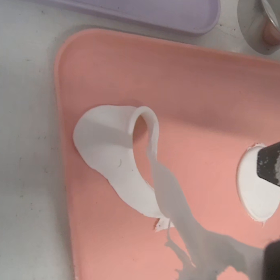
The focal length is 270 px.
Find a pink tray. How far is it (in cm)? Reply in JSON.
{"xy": [188, 95], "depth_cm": 25.1}
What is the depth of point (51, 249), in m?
0.180
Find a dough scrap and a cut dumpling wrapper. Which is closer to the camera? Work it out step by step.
Dough scrap: pixel (106, 154), depth ≈ 20.3 cm
Cut dumpling wrapper: pixel (257, 200), depth ≈ 27.2 cm
Comparison: 20.3 < 27.2
Closer: dough scrap
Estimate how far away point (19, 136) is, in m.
0.179
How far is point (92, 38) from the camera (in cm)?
20.3
